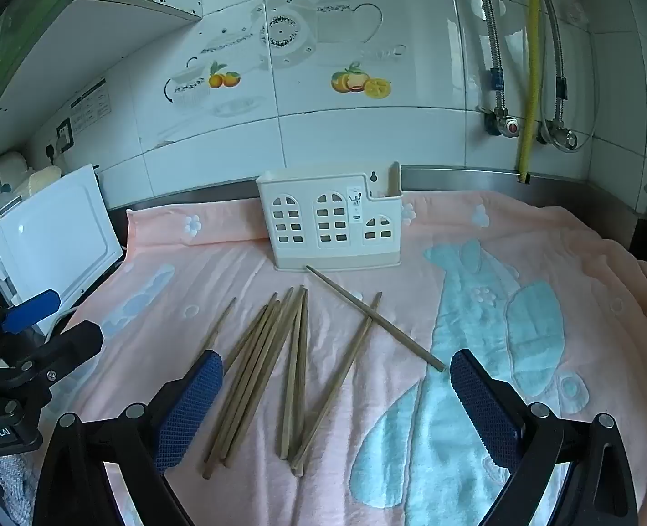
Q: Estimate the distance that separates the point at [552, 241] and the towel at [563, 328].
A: ~0.217 metres
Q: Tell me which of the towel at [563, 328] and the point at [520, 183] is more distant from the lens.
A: The point at [520, 183]
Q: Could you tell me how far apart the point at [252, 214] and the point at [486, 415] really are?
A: ~0.491 metres
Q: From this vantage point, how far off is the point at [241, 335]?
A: ~0.317 metres
